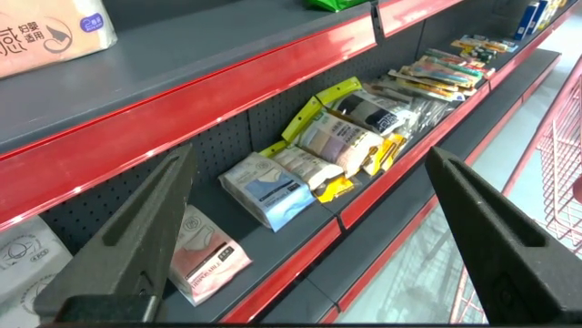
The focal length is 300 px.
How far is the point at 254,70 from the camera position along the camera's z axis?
0.877 feet

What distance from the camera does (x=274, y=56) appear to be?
277 millimetres

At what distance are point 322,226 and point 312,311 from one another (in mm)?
370

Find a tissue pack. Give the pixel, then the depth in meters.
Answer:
(50, 37), 0.245 meters

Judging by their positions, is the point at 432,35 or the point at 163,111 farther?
the point at 432,35

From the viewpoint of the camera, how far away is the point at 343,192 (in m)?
0.685

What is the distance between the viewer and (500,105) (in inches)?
62.53

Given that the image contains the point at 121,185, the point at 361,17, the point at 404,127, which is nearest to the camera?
the point at 361,17

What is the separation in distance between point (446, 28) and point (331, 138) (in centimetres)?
90.7

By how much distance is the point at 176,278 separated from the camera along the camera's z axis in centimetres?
52.8

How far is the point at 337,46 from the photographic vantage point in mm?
329

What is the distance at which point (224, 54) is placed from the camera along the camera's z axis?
0.251 metres

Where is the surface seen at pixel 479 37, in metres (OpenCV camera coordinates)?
(0.839, -0.582, 1.289)

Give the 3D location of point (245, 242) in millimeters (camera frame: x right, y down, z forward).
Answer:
(-83, 143, 594)

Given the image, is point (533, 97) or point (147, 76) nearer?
point (147, 76)

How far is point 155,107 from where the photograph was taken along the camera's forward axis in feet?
0.729

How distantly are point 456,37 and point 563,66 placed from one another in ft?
5.076

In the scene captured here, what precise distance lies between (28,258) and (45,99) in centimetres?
37.7
